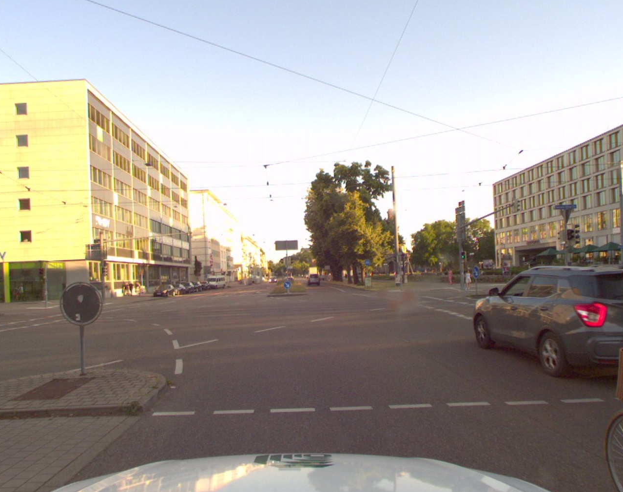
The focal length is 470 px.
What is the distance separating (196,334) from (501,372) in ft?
26.5

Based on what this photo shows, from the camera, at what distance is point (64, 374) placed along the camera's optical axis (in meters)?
7.32

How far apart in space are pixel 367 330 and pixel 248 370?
5.68 metres

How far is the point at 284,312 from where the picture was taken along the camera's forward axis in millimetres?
19416

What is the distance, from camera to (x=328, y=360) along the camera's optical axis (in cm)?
860

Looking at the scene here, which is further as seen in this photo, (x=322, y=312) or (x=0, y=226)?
(x=0, y=226)

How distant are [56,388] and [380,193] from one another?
60.0m

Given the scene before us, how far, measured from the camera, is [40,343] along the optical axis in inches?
479

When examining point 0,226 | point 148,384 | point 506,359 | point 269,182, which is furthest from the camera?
point 0,226

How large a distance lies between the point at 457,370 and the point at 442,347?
2.40 metres

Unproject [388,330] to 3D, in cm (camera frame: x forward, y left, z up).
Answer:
(1265, -204, -224)

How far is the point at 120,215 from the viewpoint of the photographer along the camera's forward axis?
2287 inches

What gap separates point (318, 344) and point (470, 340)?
3423mm

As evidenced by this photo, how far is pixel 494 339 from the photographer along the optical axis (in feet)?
30.0

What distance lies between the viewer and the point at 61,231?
4781cm

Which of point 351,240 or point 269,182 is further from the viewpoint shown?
point 351,240

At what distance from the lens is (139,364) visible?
8.65 metres

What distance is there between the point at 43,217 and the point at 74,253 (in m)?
4.93

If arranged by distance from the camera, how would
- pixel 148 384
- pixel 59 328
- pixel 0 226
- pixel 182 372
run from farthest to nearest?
pixel 0 226
pixel 59 328
pixel 182 372
pixel 148 384

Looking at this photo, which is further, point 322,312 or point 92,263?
point 92,263

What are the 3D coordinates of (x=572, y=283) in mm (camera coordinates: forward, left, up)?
(7137, -3815, -558)

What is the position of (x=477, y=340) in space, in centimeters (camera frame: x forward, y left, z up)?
(1060, -368, -208)

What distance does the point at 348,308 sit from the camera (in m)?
20.0
